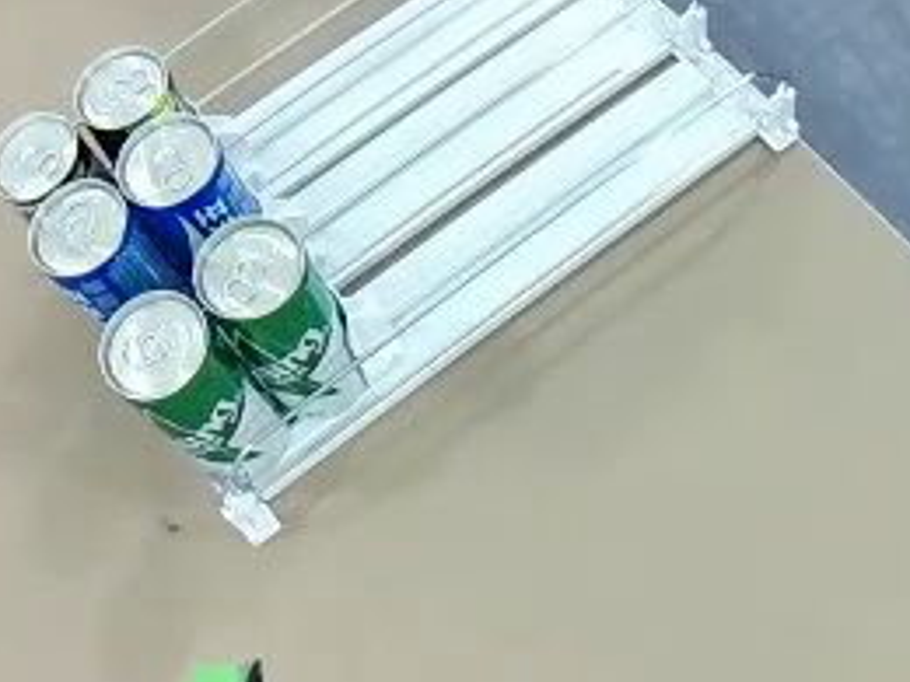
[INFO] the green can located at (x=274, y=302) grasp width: 5.1 cm
